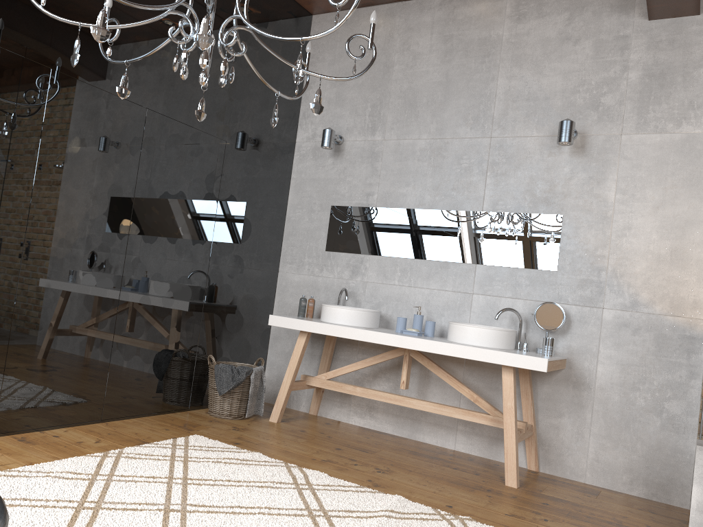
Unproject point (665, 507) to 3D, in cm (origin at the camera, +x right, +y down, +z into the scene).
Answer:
(181, 141, 351)

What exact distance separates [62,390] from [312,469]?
153 cm

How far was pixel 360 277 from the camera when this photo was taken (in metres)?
4.78

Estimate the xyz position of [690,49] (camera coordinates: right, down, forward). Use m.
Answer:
(2.10, -1.33, 3.78)

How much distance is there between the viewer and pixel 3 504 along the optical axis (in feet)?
3.18

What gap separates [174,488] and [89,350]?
1.28 m

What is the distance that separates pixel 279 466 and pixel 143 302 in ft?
4.76

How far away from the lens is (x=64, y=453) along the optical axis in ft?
10.2

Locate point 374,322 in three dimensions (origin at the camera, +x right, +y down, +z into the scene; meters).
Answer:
(0.17, 0.43, 4.37)

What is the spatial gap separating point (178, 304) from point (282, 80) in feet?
6.77

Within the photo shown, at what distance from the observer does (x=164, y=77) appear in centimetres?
398

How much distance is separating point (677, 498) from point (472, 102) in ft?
9.51

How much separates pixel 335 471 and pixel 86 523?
1435 mm

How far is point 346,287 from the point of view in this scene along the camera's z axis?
15.9ft

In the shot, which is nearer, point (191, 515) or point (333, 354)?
point (191, 515)

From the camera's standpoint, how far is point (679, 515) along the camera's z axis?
3376 millimetres

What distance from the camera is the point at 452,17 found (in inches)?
182

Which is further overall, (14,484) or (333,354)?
(333,354)

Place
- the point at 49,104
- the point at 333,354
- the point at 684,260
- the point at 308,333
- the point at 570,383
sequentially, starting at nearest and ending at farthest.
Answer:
the point at 49,104 → the point at 684,260 → the point at 570,383 → the point at 308,333 → the point at 333,354

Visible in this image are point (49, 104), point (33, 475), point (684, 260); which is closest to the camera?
point (33, 475)

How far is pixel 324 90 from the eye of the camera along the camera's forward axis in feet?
16.9

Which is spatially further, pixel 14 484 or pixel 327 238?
pixel 327 238

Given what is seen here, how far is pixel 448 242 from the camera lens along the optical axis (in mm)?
4441
